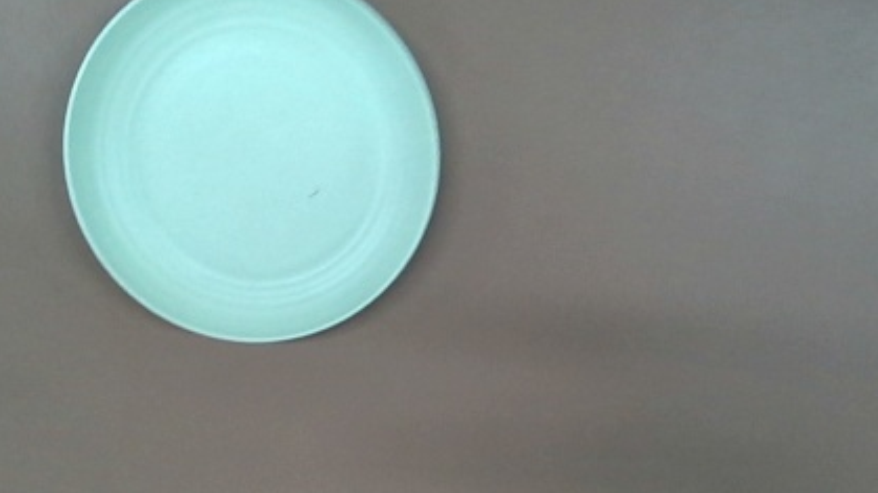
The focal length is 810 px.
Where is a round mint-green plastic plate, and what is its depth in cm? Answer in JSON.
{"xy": [252, 152], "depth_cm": 50.7}
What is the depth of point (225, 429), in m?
0.558
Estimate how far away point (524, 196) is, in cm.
52.4
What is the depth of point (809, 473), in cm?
57.8
